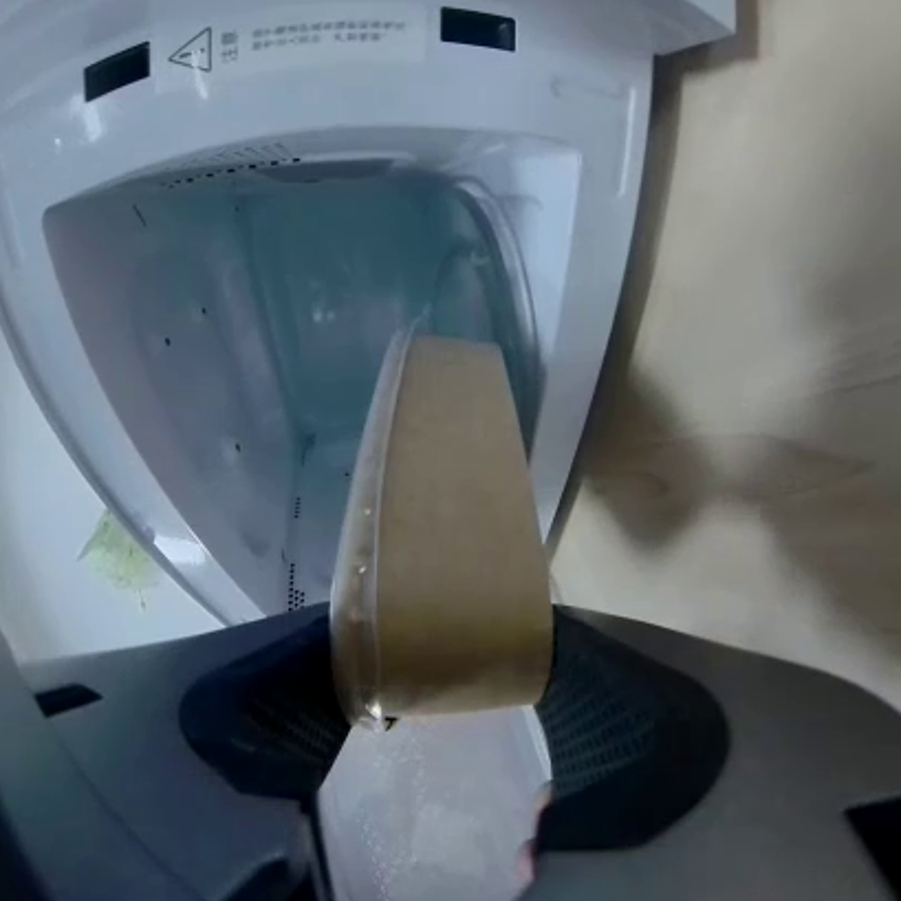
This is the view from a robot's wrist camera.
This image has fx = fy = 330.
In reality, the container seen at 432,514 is 5 cm wide.
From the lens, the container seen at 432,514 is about 9 cm away.
